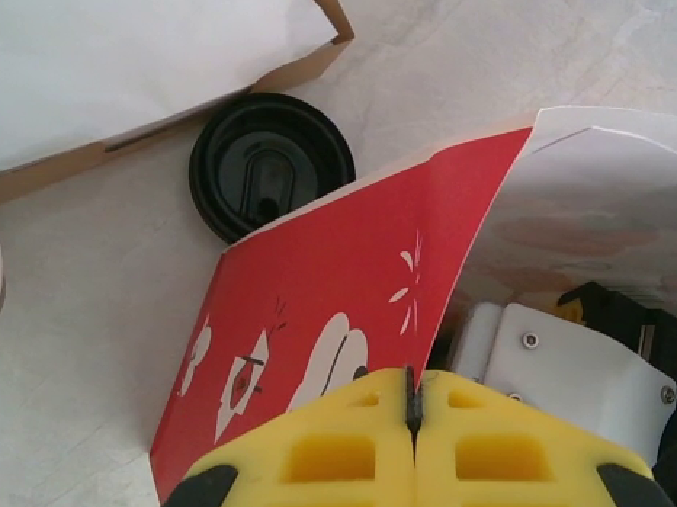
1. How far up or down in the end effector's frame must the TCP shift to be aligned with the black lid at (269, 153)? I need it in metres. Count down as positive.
0.053
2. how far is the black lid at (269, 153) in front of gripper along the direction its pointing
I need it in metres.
0.233
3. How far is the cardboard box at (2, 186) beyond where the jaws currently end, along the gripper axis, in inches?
6.3
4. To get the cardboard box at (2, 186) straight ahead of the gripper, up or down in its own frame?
down
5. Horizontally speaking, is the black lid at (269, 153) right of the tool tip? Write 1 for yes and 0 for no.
0
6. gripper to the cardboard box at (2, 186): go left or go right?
left
